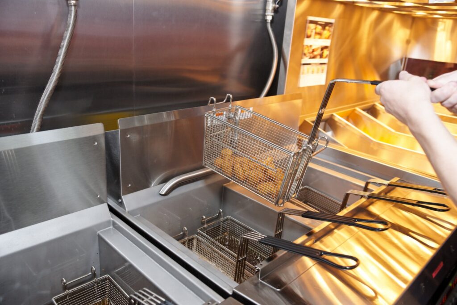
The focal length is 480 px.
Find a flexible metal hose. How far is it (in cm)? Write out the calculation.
Location: (274, 59)
Opposite edges: (263, 97), (269, 20)
Size in pixels = √((269 − 263)² + (97 − 20)²) = 77 px
Actual size ≈ 27.9 cm
Distance = focal length × actual size ÷ size in pixels = 480 × 27.9 ÷ 77 = 173.9 cm
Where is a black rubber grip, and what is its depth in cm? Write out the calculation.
Location: (309, 252)
Opposite edges: (260, 239), (357, 265)
Size in pixels = √((357 − 260)² + (265 − 239)²) = 100 px
Actual size ≈ 20.7 cm
Distance = focal length × actual size ÷ size in pixels = 480 × 20.7 ÷ 100 = 99.4 cm
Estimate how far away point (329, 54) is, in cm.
198.4
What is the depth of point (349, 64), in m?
2.157
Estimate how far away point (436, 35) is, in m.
2.381
